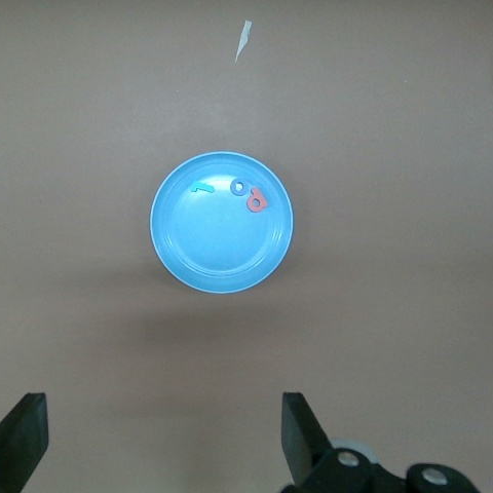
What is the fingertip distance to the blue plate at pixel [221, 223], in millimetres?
approx. 419 millimetres
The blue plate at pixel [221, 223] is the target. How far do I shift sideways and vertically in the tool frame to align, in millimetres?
right by 52 millimetres and up by 66 millimetres
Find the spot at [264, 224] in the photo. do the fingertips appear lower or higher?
lower
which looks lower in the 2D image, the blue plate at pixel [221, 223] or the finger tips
the finger tips
